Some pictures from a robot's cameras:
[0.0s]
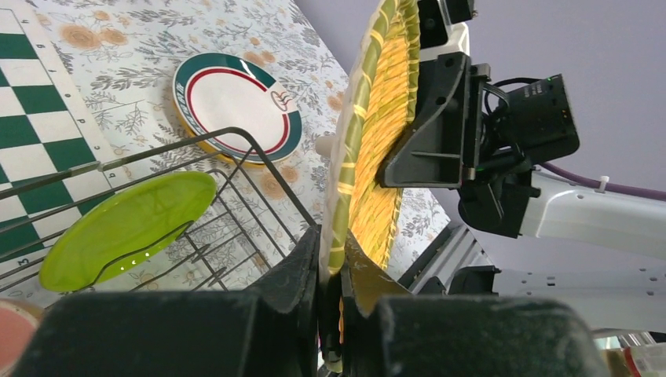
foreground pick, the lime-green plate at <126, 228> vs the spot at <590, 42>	the lime-green plate at <126, 228>
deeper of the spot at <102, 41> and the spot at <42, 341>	the spot at <102, 41>
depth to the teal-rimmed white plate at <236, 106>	20.4 in
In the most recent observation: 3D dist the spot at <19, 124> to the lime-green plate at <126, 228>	7.9 in
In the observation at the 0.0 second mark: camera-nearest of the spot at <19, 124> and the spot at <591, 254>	the spot at <19, 124>
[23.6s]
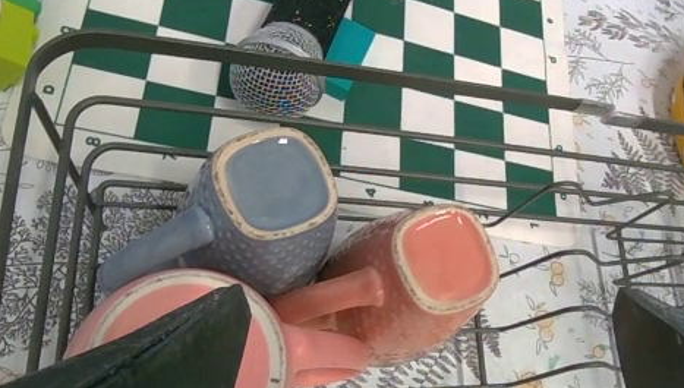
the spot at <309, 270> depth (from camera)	10.3 in
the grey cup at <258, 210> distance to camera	9.1 in
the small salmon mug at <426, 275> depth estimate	9.4 in
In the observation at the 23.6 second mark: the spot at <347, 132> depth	15.2 in
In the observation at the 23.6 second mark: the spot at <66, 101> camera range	13.7 in
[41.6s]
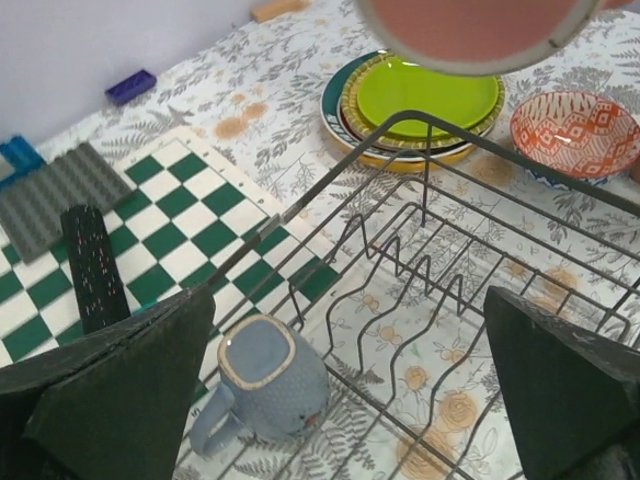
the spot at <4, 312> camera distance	18.3 in
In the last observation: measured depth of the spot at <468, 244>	16.4 in
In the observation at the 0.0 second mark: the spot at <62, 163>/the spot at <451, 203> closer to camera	the spot at <62, 163>
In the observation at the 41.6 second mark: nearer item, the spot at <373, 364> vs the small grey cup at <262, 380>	the small grey cup at <262, 380>
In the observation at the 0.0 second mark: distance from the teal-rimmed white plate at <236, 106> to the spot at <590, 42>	23.0 in
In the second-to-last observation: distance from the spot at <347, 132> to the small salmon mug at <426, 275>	6.5 in
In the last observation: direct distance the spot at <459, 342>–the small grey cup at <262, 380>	7.2 in
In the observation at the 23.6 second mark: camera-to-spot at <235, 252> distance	9.2 in
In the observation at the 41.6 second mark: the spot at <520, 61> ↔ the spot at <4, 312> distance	20.0 in
